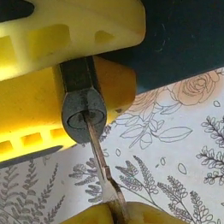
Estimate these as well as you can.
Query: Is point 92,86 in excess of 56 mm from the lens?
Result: yes
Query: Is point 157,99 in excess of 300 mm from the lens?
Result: no
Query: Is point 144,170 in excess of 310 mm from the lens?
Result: no
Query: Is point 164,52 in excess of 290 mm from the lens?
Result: no
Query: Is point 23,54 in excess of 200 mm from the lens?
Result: no
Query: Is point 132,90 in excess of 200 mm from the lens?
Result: no
